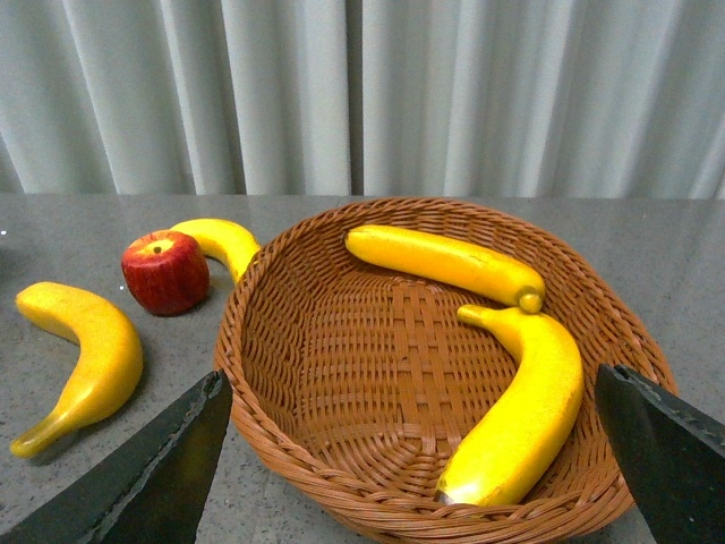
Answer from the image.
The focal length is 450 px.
Give me the range from the camera to pixel 22,476. Round it.
=> 0.26 m
Pixel 397,342 is how far from the camera? Round it.
=> 0.34 m
Camera-to-pixel 465,113 range? Round it.
=> 0.60 m
How far does pixel 588,252 lie from the point of view of this shot? Round it.
=> 0.50 m
How far away from the viewer does pixel 292,66 sit? Round it.
=> 0.59 m
Is the gap between the camera and pixel 84,231 smaller than 0.4 m? (yes/no)
=> No
